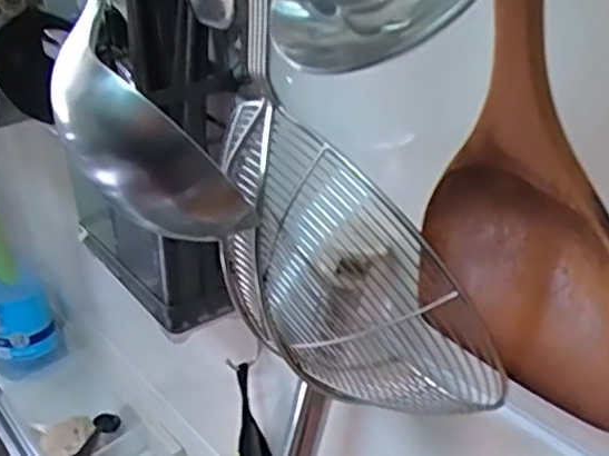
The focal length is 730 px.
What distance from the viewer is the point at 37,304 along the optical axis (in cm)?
102.7

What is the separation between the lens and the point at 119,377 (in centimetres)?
105.6

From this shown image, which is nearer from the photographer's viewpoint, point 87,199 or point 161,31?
point 161,31

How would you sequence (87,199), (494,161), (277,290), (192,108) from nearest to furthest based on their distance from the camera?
(494,161) → (277,290) → (192,108) → (87,199)

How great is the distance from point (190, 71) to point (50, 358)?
68.7 centimetres

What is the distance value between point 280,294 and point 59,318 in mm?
837

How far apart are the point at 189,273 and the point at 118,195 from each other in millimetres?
203

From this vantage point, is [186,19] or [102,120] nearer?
[102,120]

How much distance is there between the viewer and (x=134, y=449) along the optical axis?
89.8 cm

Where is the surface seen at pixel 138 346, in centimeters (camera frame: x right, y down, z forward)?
(-23.9, 17.1, 103.8)

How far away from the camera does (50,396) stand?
3.422 ft

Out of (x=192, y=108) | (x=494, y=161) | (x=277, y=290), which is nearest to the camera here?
(x=494, y=161)

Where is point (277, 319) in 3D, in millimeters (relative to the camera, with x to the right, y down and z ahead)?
(-11, 38, 298)

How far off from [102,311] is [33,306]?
116 mm

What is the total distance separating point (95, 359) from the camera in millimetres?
1039

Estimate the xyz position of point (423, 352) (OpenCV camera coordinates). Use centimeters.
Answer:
(5.4, 5.6, 32.9)

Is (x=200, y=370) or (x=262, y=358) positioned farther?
(x=200, y=370)

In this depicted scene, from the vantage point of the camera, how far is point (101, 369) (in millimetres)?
1047

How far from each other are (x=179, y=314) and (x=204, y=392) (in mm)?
610

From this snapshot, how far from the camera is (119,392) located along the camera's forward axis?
1.065 m

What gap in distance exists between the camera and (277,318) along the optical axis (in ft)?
0.980

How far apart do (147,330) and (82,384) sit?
0.435ft

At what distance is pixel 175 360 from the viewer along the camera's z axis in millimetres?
1060
